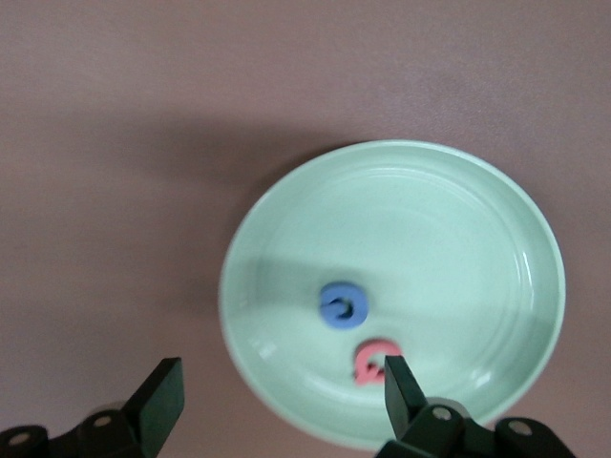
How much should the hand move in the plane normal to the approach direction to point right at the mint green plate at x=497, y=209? Right by 12.0 cm and up by 6.6 cm
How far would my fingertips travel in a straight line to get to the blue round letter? Around 7.8 cm
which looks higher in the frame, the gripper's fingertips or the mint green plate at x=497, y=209 The mint green plate at x=497, y=209
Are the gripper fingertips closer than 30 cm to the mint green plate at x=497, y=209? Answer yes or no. Yes
